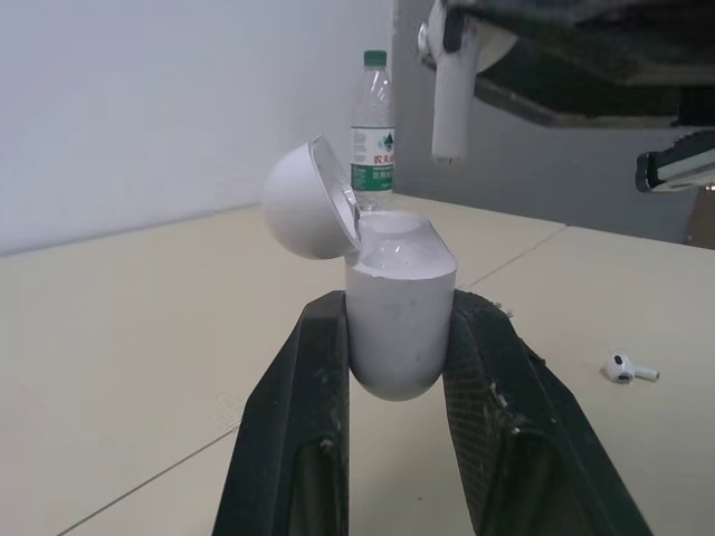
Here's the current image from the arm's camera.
what depth is the open-lidded earbud case seen at (x=401, y=279) at Roughly 7 cm.
What is the distance between the camera and the spot at pixel (x=587, y=20)? Roughly 6 cm.
What depth would a depth sensor at the camera report for the spot at pixel (x=623, y=386)? Roughly 26 cm.
What distance separates the spot at pixel (x=355, y=267) from the camera? Roughly 8 cm.
Which one is deeper in the image, the spot at pixel (x=577, y=19) or the spot at pixel (x=356, y=212)? The spot at pixel (x=356, y=212).
camera to the spot at pixel (x=460, y=32) distance pls Roughly 7 cm.
Checking: how far is the spot at pixel (x=355, y=267) from the open-lidded earbud case seen at (x=401, y=279)? Roughly 1 cm.
Need depth of the spot at pixel (x=400, y=356) from the camera. Roughly 8 cm.
